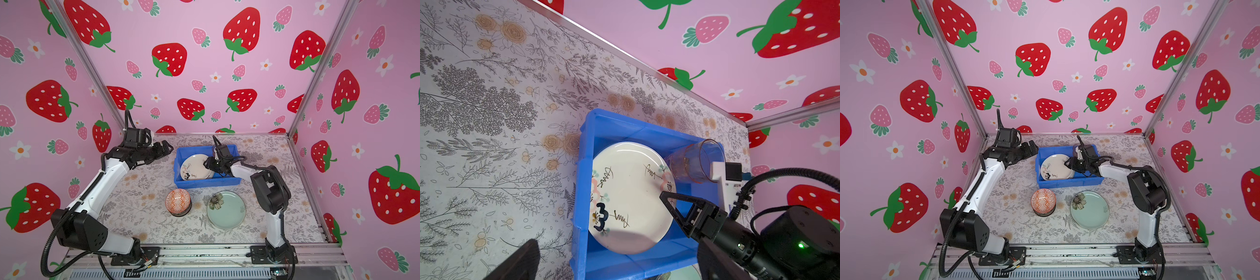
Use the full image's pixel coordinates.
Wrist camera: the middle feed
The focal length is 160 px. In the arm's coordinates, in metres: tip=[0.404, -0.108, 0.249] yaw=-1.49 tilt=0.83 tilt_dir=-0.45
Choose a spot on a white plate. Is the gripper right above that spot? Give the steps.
White plate: pixel (630, 198)
Where the gripper would land: (554, 212)
Error right in the image ≈ 0.143 m
Error up in the image ≈ 0.020 m
Image right, in the arm's axes = (cos(yaw), sin(yaw)) = (cos(-1.49), sin(-1.49)) = (0.081, -0.997)
Image up, in the arm's axes = (-sin(yaw), cos(yaw)) = (0.997, 0.081)
Move = error right × image right + error up × image up = 0.143 × (0.081, -0.997) + 0.020 × (0.997, 0.081) = (0.032, -0.141) m
Target = tip + move = (0.404, -0.108) + (0.032, -0.141) = (0.436, -0.249) m
Distance to move = √(0.032² + (-0.141)²) = 0.145 m
Lined up (within 0.02 m)? 0.145 ≥ 0.02, so no
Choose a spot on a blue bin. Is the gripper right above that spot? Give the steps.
Blue bin: pixel (585, 178)
Where the gripper would land: (554, 212)
Error right in the image ≈ 0.023 m
Error up in the image ≈ 0.049 m
Image right, in the arm's axes = (cos(yaw), sin(yaw)) = (cos(-1.49), sin(-1.49)) = (0.081, -0.997)
Image up, in the arm's axes = (-sin(yaw), cos(yaw)) = (0.997, 0.081)
Move = error right × image right + error up × image up = 0.023 × (0.081, -0.997) + 0.049 × (0.997, 0.081) = (0.051, -0.019) m
Target = tip + move = (0.404, -0.108) + (0.051, -0.019) = (0.455, -0.127) m
Distance to move = √(0.051² + (-0.019)²) = 0.054 m
Lined up (within 0.02 m)? 0.054 ≥ 0.02, so no
